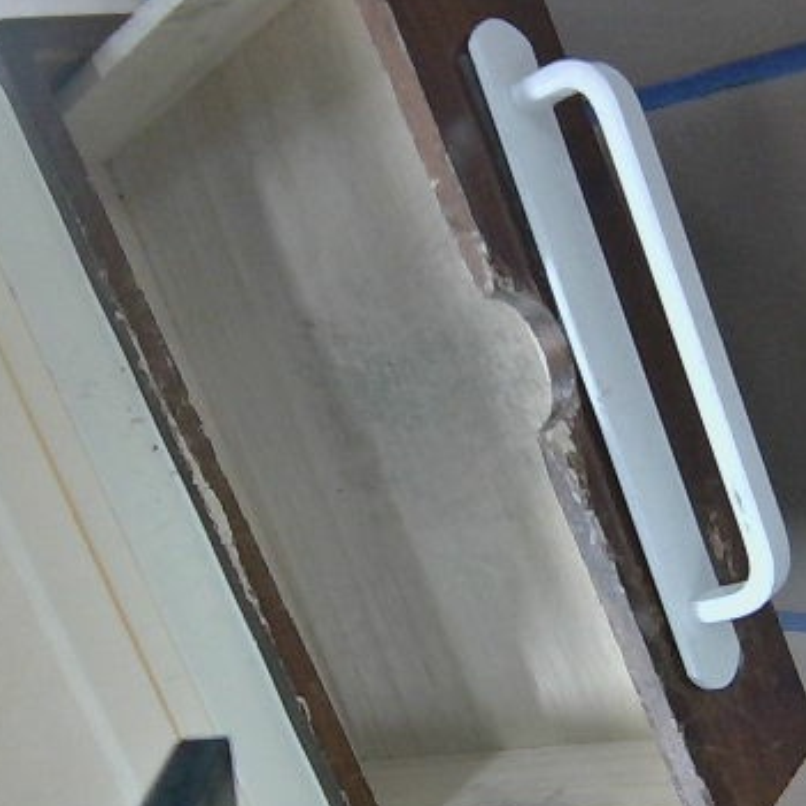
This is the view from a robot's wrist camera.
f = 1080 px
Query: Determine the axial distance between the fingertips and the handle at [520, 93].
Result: 0.163 m
